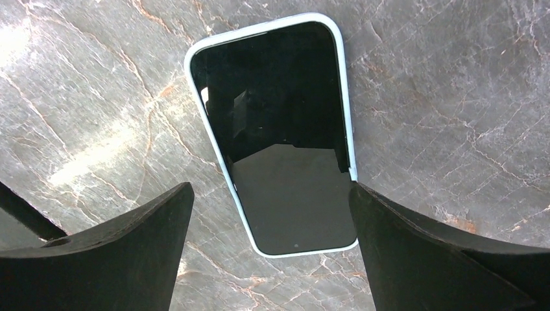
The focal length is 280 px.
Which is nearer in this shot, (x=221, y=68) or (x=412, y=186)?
(x=221, y=68)

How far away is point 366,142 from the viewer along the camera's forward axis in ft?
0.53

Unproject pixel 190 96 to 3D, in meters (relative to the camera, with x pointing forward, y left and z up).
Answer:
(0.154, 0.046, 0.033)

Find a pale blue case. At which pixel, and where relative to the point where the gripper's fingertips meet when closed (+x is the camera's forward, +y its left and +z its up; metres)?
(279, 96), offset (-0.004, -0.005, 0.048)

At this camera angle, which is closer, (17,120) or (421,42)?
(421,42)

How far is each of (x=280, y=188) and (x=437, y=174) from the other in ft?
0.32

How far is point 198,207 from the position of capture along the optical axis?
19.7 cm

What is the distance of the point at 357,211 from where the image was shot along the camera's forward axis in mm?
135

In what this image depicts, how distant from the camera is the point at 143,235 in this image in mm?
93

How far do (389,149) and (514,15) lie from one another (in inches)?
3.21

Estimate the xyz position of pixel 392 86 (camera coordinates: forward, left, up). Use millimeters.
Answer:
(144, -61, 36)

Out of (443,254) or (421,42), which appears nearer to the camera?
(443,254)

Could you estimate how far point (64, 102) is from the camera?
16.0 cm

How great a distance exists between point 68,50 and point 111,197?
10.0cm

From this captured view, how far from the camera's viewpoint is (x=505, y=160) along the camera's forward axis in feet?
0.54

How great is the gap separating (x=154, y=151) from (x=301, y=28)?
11.3cm

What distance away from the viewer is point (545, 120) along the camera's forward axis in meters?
0.15

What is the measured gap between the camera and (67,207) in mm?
205
